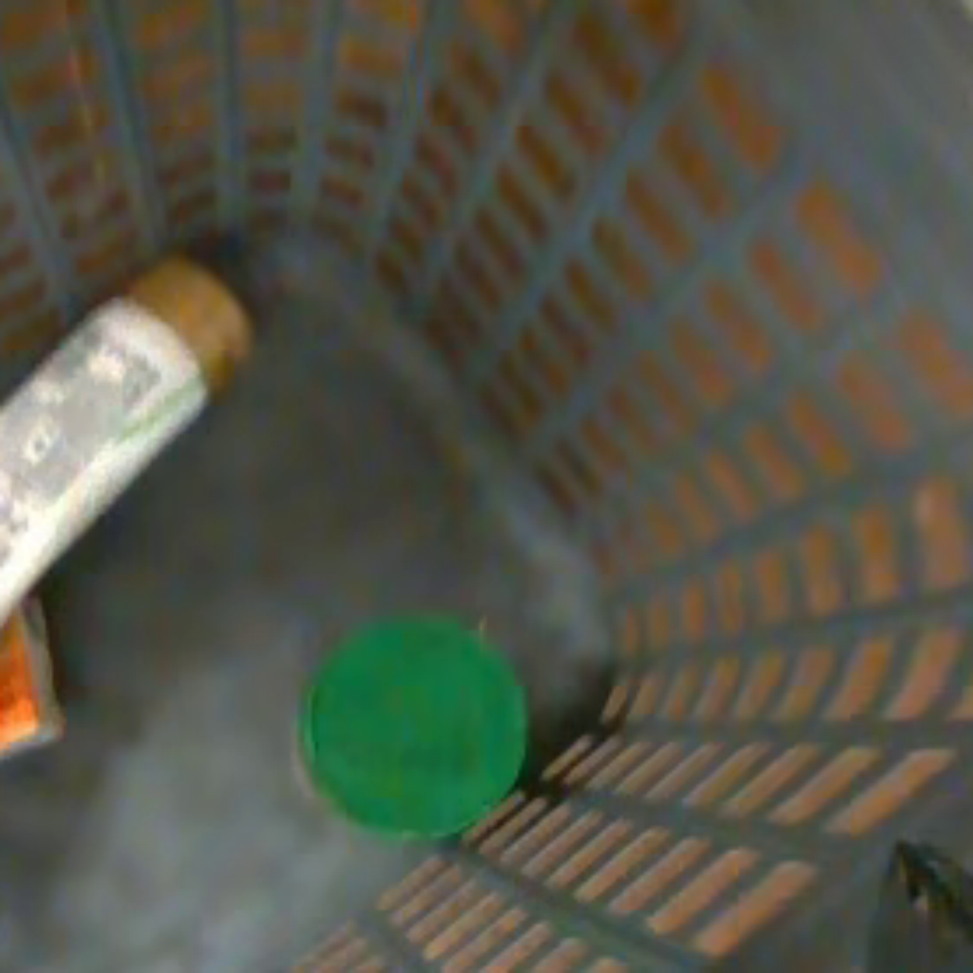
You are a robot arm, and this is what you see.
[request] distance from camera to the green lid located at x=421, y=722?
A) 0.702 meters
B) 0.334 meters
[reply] B
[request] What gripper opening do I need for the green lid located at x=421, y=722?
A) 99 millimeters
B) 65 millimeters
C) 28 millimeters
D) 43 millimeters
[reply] B
